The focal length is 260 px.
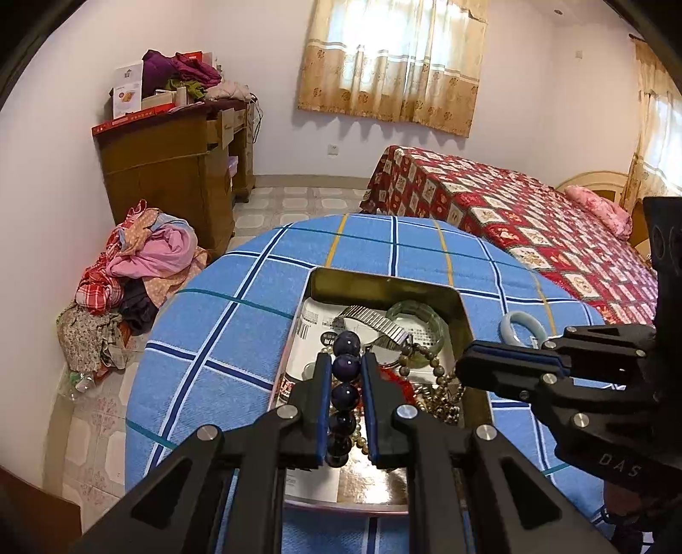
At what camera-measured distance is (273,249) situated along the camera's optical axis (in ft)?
1.047

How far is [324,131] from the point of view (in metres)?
1.832

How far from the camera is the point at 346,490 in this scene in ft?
0.457

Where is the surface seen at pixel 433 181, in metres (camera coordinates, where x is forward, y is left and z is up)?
(0.807, -0.306, 0.387)

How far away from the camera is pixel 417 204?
0.944 metres

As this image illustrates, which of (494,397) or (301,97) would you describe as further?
(301,97)

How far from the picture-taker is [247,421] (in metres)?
0.162

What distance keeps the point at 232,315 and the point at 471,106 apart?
98.48 inches

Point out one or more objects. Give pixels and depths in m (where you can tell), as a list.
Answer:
- tin (384,278): 0.249 m
- blue checked tabletop (239,341): 0.213 m
- metal watch band (375,322)

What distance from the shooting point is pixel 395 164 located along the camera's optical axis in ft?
3.758

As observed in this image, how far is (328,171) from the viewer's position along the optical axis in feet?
6.857

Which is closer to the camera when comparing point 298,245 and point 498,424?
point 498,424

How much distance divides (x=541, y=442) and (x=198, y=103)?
4.125 ft

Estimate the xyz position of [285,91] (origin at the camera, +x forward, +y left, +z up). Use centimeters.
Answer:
(154.2, 45.3, 155.9)

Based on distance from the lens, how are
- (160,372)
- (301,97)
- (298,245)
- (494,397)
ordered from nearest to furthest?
(160,372) < (494,397) < (298,245) < (301,97)

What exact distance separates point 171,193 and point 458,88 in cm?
223.9

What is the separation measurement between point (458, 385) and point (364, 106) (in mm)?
2110

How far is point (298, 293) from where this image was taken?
27.0 centimetres
